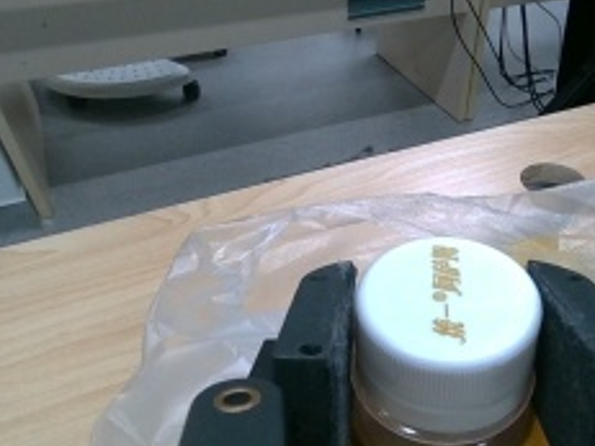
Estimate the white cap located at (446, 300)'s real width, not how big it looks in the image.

2.8 cm

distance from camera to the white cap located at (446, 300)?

9.3 cm

